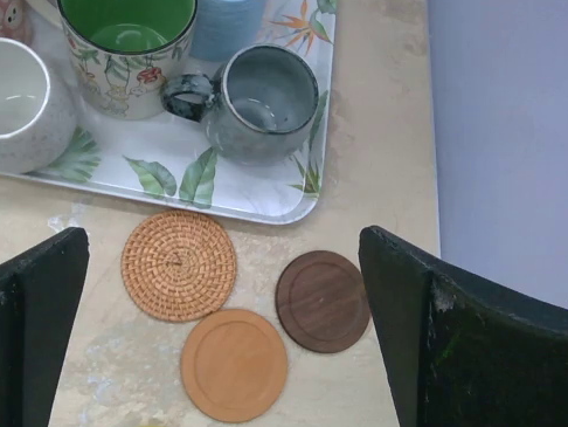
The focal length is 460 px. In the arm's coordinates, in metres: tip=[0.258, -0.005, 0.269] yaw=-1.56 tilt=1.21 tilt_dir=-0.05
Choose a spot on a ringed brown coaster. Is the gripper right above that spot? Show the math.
Ringed brown coaster: pixel (178, 264)
Where the gripper would land: (177, 296)
Offset right in the picture ~ -0.001 m
Offset up in the picture ~ 0.027 m
Picture right, in the arm's axes = (cos(yaw), sin(yaw)) = (cos(-1.56), sin(-1.56)) = (0.011, -1.000)
Picture up, in the arm's axes = (-sin(yaw), cos(yaw)) = (1.000, 0.011)
Move = offset right * picture right + offset up * picture up = -0.001 * (0.011, -1.000) + 0.027 * (1.000, 0.011) = (0.027, 0.001) m
New position = tip + move = (0.258, -0.005) + (0.027, 0.001) = (0.285, -0.004) m
Distance to move = sqrt(0.027**2 + 0.001**2) = 0.027 m
Lined up (within 0.02 m)? 0.027 >= 0.02, so no
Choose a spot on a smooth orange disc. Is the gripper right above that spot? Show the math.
Smooth orange disc: pixel (235, 364)
Where the gripper would land: (177, 296)
Offset right in the picture ~ 0.050 m
Offset up in the picture ~ -0.056 m
Picture right, in the arm's axes = (cos(yaw), sin(yaw)) = (cos(-1.56), sin(-1.56)) = (0.011, -1.000)
Picture up, in the arm's axes = (-sin(yaw), cos(yaw)) = (1.000, 0.011)
Move = offset right * picture right + offset up * picture up = 0.050 * (0.011, -1.000) + (-0.056) * (1.000, 0.011) = (-0.055, -0.051) m
New position = tip + move = (0.258, -0.005) + (-0.055, -0.051) = (0.203, -0.056) m
Distance to move = sqrt((-0.055)**2 + (-0.051)**2) = 0.075 m
Lined up (within 0.02 m)? 0.075 >= 0.02, so no
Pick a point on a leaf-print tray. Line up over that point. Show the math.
Leaf-print tray: pixel (160, 159)
Where the gripper would land: (177, 296)
Offset right in the picture ~ -0.020 m
Offset up in the picture ~ 0.122 m
Picture right, in the arm's axes = (cos(yaw), sin(yaw)) = (cos(-1.56), sin(-1.56)) = (0.011, -1.000)
Picture up, in the arm's axes = (-sin(yaw), cos(yaw)) = (1.000, 0.011)
Move = offset right * picture right + offset up * picture up = -0.020 * (0.011, -1.000) + 0.122 * (1.000, 0.011) = (0.122, 0.021) m
New position = tip + move = (0.258, -0.005) + (0.122, 0.021) = (0.380, 0.016) m
Distance to move = sqrt(0.122**2 + 0.021**2) = 0.124 m
Lined up before the move (within 0.02 m)? 0.124 >= 0.02, so no
